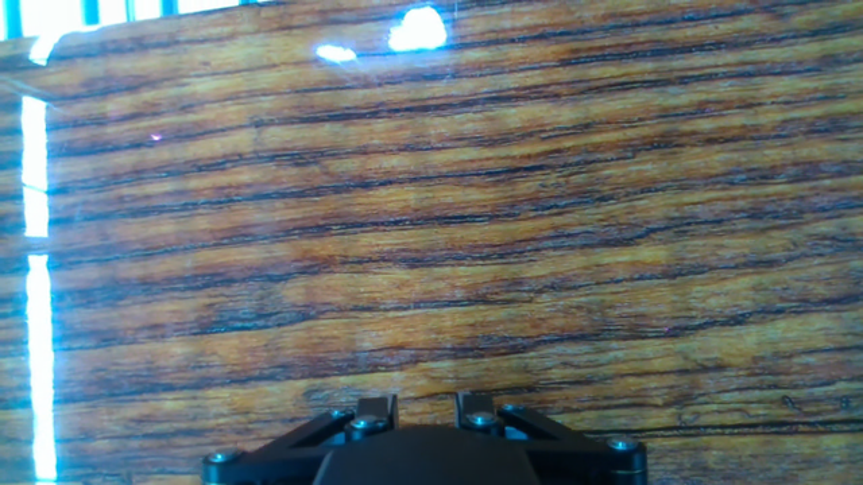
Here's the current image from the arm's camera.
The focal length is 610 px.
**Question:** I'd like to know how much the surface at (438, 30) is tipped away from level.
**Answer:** 0°

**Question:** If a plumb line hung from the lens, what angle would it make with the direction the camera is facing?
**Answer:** 2°

